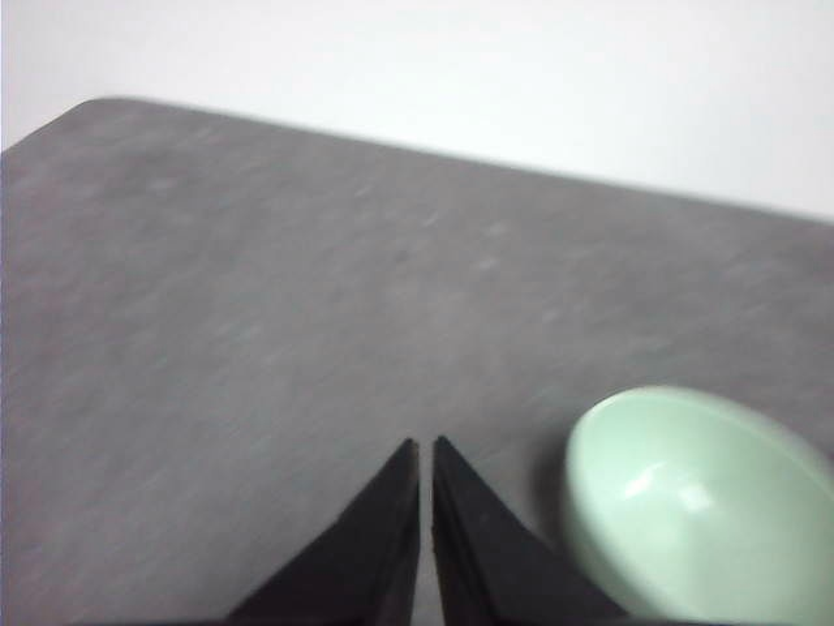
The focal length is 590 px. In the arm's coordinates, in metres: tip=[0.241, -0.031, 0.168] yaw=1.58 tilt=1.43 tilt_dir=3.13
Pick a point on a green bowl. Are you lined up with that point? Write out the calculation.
Green bowl: pixel (691, 507)
Going straight down, the gripper lands: below the image
Error right in the image ≈ 0.163 m
Error up in the image ≈ 0.131 m
Image right, in the arm's axes = (cos(yaw), sin(yaw)) = (cos(1.58), sin(1.58)) = (-0.009, 1.000)
Image up, in the arm's axes = (-sin(yaw), cos(yaw)) = (-1.000, -0.009)
Move = error right × image right + error up × image up = 0.163 × (-0.009, 1.000) + 0.131 × (-1.000, -0.009) = (-0.132, 0.162) m
New position = tip + move = (0.241, -0.031) + (-0.132, 0.162) = (0.109, 0.131) m
Length of the move = √((-0.132)² + 0.162²) = 0.209 m
Lined up (within 0.02 m)? 0.209 ≥ 0.02, so no
